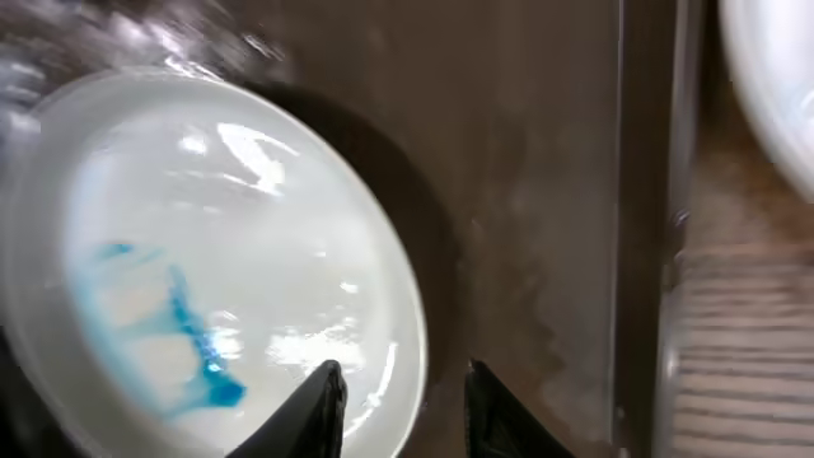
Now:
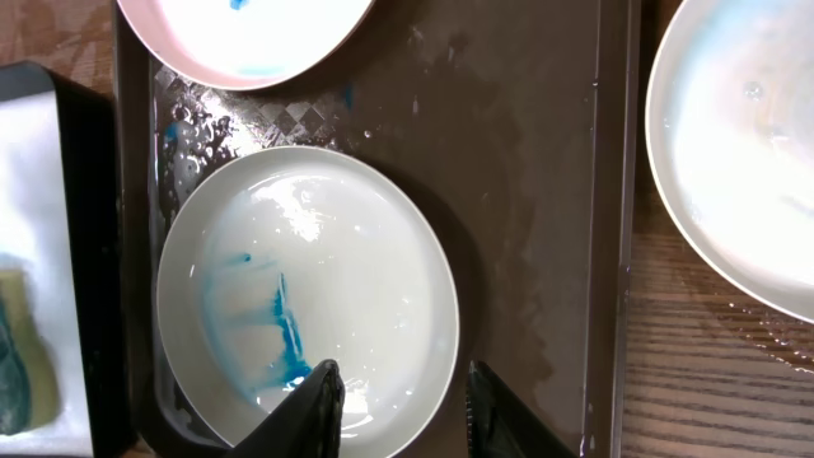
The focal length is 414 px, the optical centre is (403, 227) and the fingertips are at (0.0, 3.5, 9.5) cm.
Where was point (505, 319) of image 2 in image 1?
[492, 303]
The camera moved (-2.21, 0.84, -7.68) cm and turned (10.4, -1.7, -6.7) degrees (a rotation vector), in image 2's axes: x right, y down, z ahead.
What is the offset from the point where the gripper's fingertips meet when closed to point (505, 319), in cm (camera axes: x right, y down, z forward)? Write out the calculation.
Match in image 1: (492, 303)
Lens distortion: small
Without the rotation = (492, 303) rotated by (-10.4, 1.7, 6.7) degrees = (496, 396)
Disparity in y = 396 - 319 = 77 px
Pixels from centre = 396 - 227 = 169 px
Depth = (focal length · move down - pixels from centre · move ahead) / disparity = (414 · 0.84 - 169 · (-7.68)) / 77 = (347.76 - (-1297.92)) / 77 = 1645.68 / 77 = 21.4 cm
Right of the camera = (x - centre x) · depth / focal length = (505 - 403) · 21.4 / 414 = 5.3 cm
Down from the camera = (y - centre y) · depth / focal length = (319 - 227) · 21.4 / 414 = 4.8 cm
From the fingertips = (right, down, depth) - fingertips = (5.3, 4.8, 21.4) - (0.0, 3.5, 9.5) = (5.3, 1.3, 11.9) cm
Between the fingers? no
